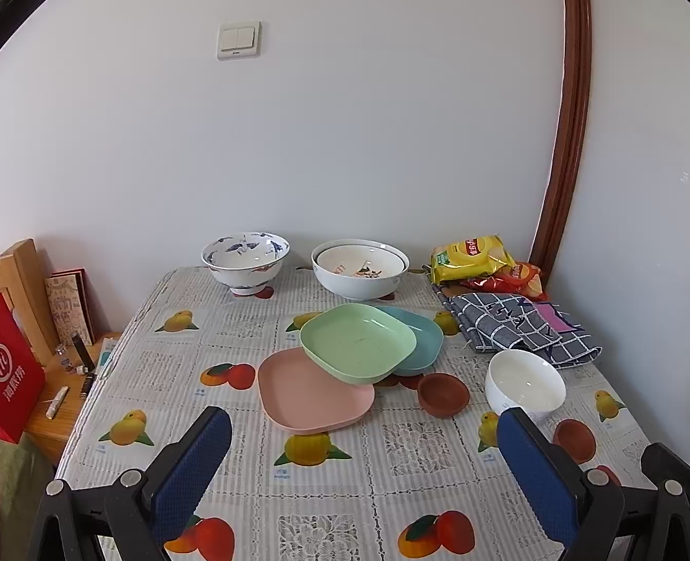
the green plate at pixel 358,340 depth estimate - 45.7 cm
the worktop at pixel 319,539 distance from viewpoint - 22.9 cm
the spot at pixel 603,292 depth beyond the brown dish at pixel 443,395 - 17.8 cm
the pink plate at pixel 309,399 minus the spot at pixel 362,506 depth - 12.4 cm
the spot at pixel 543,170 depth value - 69.8 cm
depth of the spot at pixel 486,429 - 35.5 cm
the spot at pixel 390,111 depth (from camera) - 62.0 cm
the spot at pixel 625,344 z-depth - 48.9 cm
